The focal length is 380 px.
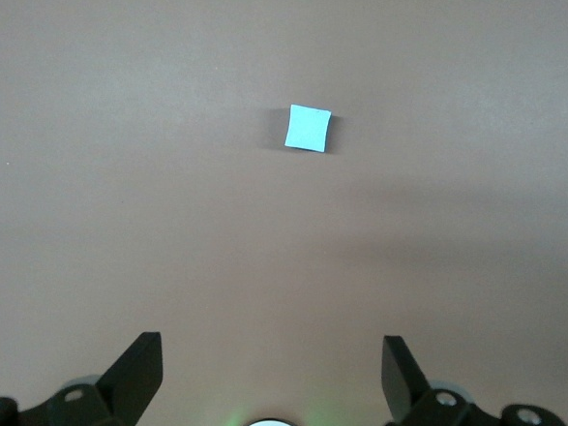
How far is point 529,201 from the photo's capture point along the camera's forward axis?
1.942ft

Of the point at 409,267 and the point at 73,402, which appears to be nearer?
the point at 73,402

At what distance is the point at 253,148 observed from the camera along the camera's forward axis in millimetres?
602

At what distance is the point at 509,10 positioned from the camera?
54.4 centimetres

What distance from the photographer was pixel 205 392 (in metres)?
0.686

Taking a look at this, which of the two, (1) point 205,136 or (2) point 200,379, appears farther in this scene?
(2) point 200,379

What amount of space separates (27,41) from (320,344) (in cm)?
67.9

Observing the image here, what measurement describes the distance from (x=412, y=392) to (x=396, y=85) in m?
0.541

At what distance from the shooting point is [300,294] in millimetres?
643

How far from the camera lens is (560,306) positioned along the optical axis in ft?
2.025

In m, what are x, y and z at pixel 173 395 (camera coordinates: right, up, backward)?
(-0.203, -0.335, -0.690)

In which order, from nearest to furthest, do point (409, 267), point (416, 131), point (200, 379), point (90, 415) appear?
point (90, 415)
point (416, 131)
point (409, 267)
point (200, 379)

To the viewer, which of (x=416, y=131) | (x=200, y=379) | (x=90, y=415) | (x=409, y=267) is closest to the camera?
(x=90, y=415)

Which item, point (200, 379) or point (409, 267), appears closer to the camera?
point (409, 267)

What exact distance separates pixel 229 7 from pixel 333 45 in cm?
16.6

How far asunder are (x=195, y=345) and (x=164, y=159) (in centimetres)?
32.9

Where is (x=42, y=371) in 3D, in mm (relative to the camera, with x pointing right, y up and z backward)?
(-443, -290, -694)

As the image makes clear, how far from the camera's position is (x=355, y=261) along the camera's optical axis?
62.7 cm

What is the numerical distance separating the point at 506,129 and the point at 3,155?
810 mm

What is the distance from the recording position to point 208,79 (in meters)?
0.586

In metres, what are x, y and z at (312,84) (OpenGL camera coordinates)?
(0.044, 0.199, -0.580)

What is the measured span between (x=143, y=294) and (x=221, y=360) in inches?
7.10

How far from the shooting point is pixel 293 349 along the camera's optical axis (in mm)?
662
